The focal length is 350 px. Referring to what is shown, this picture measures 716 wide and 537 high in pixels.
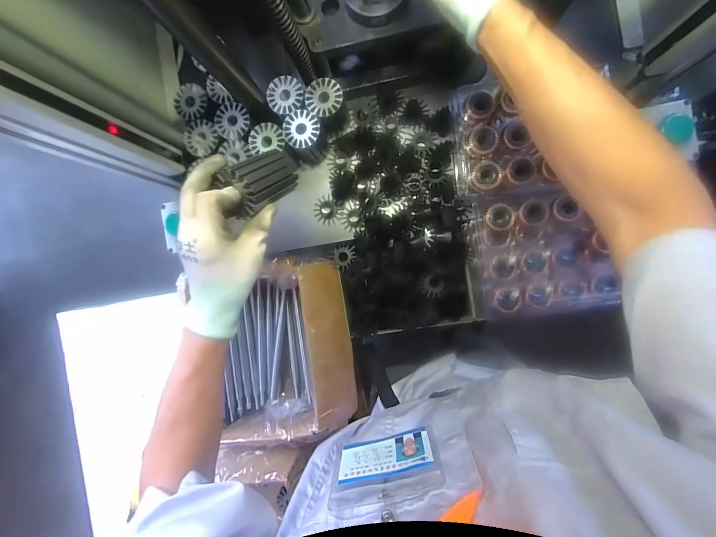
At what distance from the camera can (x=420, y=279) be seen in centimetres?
55.1

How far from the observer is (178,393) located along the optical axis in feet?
1.149

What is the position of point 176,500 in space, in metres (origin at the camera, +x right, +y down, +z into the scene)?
(-0.168, 0.215, 0.324)

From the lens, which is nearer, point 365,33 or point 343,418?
point 365,33

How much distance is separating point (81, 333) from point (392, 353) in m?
0.734

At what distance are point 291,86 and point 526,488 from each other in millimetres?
527

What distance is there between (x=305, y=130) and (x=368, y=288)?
10.18 inches

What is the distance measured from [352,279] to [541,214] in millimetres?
292

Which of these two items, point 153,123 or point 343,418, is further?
point 343,418

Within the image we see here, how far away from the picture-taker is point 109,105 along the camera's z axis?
0.411 meters

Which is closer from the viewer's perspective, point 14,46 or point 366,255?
point 14,46

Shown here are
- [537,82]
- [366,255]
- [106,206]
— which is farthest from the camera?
[106,206]

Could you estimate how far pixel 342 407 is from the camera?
1.946ft

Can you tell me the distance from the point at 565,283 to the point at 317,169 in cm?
41.0

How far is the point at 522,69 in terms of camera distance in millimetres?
291

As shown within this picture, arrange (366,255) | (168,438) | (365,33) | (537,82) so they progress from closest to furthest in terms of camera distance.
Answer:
(537,82)
(168,438)
(365,33)
(366,255)

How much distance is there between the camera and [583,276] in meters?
0.484

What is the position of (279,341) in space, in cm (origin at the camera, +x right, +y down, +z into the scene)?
(-15.4, 14.3, 68.4)

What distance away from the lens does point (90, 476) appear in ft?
2.574

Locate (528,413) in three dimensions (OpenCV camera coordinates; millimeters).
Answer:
(155, 131, 317)

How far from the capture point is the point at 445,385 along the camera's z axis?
20.25 inches

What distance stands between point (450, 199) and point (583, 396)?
32.9 cm

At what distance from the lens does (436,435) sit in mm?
364
